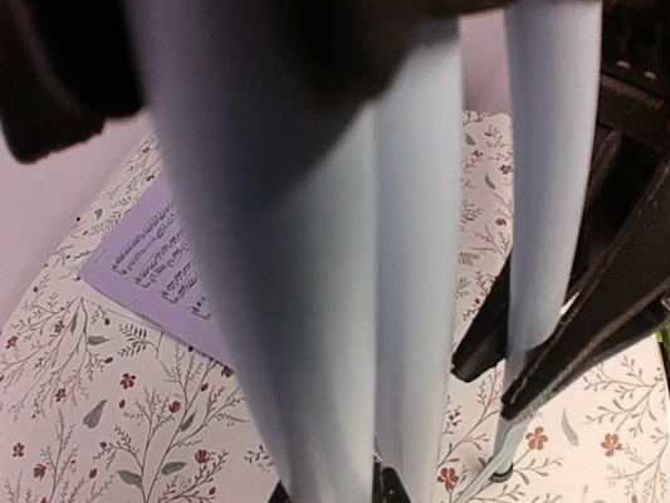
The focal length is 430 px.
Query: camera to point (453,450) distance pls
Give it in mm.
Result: The camera is 280 mm from point (453,450).
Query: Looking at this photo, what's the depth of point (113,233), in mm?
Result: Roughly 496 mm from the viewpoint.
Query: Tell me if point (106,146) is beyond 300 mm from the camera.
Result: yes
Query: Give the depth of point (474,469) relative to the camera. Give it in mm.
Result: I'd estimate 267 mm.
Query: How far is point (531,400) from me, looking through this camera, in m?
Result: It's about 0.100 m away.
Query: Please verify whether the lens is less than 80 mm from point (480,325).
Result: no
